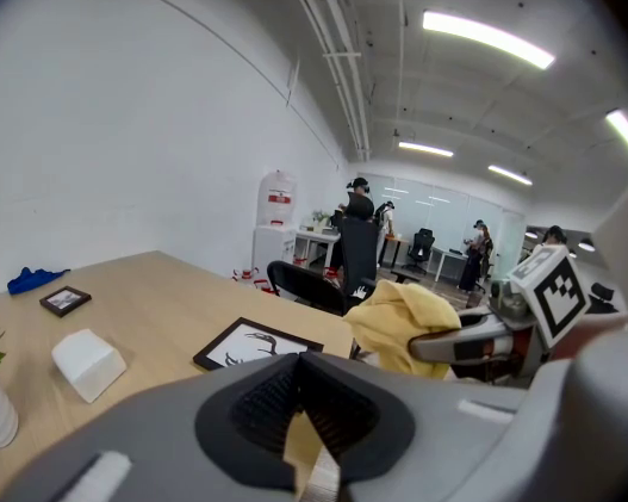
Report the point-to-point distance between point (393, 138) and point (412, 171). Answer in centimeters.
~95.5 cm
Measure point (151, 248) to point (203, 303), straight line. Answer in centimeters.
I get 63.1 cm.
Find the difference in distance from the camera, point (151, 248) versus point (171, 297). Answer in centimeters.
31.3 cm more distance.
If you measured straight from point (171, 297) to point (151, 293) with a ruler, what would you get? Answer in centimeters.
Close to 6.9 cm.
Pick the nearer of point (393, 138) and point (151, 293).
The closer one is point (151, 293).
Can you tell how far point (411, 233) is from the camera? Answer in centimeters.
Roughly 440.1 cm from the viewpoint.
